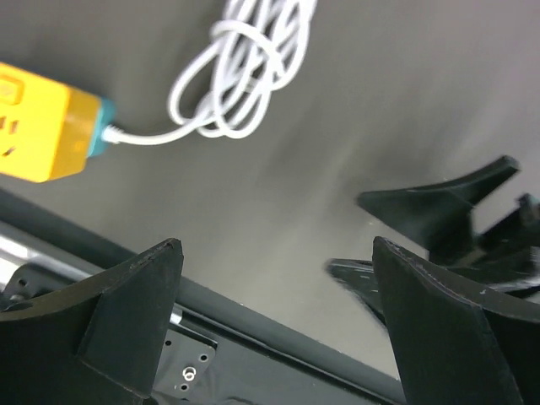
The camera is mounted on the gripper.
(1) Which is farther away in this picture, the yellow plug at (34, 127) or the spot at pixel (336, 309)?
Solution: The spot at pixel (336, 309)
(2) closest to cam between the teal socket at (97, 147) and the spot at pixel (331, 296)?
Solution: The teal socket at (97, 147)
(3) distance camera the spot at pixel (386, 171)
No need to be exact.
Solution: 34 centimeters
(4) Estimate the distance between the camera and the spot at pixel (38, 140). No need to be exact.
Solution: 19 centimeters
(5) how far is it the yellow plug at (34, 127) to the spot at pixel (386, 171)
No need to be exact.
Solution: 29 centimeters
